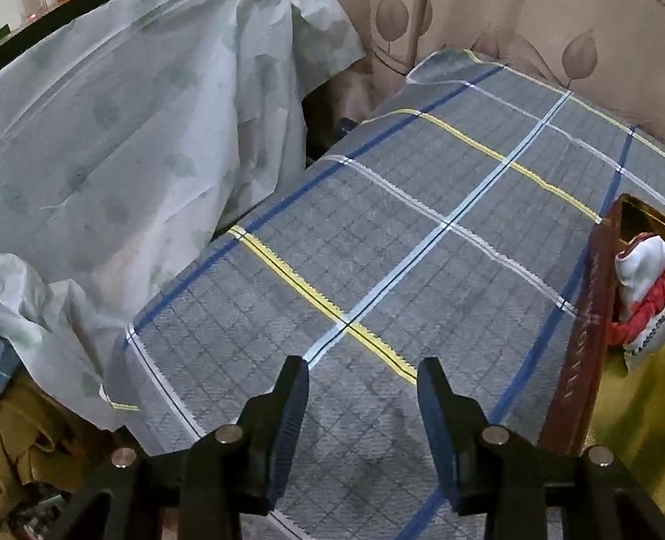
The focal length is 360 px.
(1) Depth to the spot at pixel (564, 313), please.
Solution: 21.0 cm
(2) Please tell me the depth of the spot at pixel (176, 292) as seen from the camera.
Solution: 23.6 cm
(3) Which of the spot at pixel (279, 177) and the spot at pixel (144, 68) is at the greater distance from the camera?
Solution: the spot at pixel (279, 177)
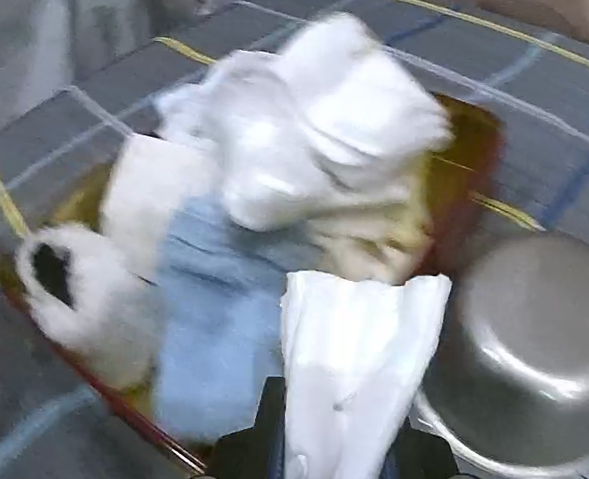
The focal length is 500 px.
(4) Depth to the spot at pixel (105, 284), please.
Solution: 20.3 cm
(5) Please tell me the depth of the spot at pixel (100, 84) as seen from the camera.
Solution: 43.4 cm
